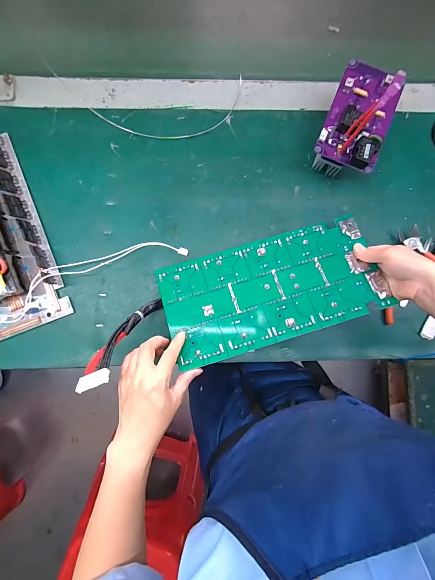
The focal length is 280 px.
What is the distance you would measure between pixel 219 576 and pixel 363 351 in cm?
35.4

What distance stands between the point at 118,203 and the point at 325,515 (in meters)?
0.429

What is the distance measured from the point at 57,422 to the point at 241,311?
1.216m

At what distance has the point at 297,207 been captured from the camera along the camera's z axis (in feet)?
1.430

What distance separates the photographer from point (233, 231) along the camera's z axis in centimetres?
42.9

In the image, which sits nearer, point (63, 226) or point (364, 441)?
point (364, 441)

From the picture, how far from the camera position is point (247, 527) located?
176 millimetres

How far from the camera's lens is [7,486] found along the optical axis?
0.995 meters

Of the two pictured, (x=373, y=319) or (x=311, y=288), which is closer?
(x=311, y=288)

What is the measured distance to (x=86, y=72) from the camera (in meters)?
0.436

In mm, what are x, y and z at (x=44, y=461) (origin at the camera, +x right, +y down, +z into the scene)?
(-731, 726, 1168)

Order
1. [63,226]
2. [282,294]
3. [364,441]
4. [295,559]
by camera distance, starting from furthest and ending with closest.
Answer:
1. [63,226]
2. [282,294]
3. [364,441]
4. [295,559]

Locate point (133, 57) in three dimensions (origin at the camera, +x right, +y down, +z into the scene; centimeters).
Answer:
(-13.6, -37.6, 44.8)

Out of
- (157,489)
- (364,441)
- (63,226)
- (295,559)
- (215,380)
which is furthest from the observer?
(157,489)

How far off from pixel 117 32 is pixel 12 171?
284 mm

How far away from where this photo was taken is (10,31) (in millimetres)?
425

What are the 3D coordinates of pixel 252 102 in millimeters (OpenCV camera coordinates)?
(55, -297, 438)

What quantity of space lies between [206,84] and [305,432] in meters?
0.502

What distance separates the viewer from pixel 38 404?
114.6 cm

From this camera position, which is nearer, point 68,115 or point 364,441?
point 364,441

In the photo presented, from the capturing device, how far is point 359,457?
7.97 inches

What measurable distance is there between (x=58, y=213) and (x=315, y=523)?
1.526ft

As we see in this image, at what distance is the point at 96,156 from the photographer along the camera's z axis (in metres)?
0.426
